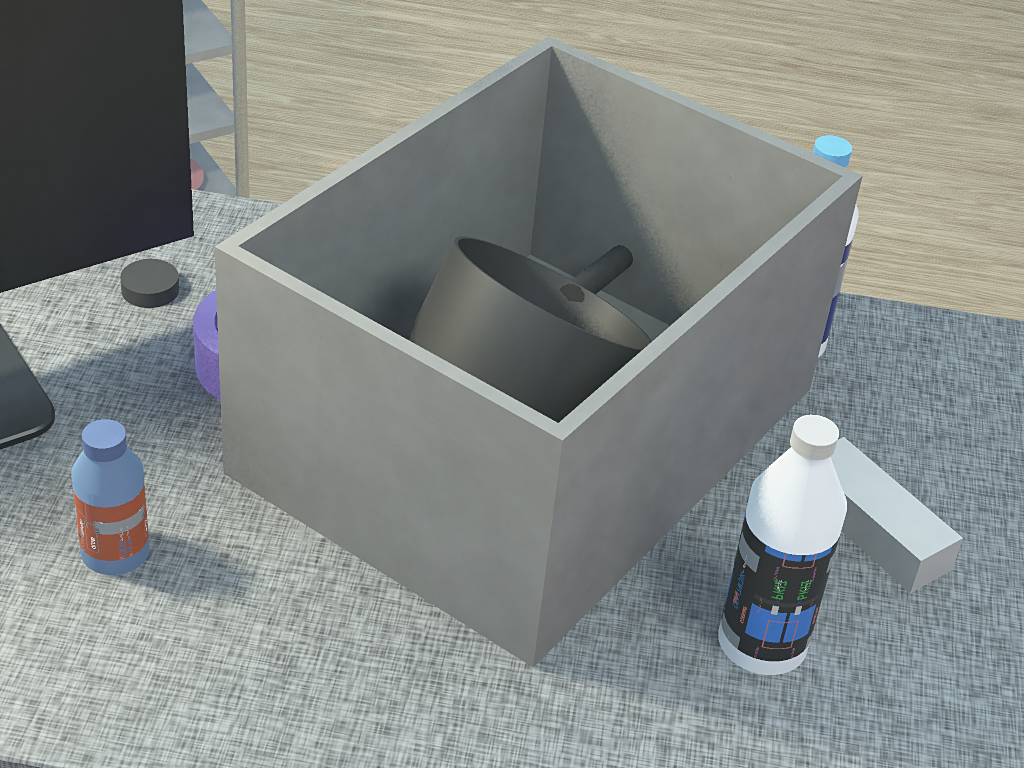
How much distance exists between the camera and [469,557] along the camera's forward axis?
1256 millimetres

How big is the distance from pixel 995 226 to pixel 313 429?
7.415ft

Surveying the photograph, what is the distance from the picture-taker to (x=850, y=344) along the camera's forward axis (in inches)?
62.23

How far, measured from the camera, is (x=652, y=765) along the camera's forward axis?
3.999 feet

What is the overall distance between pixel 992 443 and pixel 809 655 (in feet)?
0.997

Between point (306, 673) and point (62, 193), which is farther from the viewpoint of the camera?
point (62, 193)

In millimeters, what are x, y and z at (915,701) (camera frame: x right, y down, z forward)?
(287, 226, 1279)

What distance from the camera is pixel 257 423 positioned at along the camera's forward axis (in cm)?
133.5

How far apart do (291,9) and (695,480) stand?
98.87 inches

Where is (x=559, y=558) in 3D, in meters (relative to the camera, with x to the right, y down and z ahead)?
(0.032, 0.119, 1.221)

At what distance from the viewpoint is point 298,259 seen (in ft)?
4.359

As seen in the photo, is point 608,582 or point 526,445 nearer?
point 526,445

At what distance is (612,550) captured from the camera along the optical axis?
1.302 meters

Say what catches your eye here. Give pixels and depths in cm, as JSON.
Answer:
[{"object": "pot", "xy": [523, 331], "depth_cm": 127.8}]

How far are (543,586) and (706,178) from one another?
41.6 cm

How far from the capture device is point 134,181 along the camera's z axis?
1418mm

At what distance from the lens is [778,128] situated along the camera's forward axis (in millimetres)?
3477

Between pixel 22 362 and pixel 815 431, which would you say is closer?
pixel 815 431
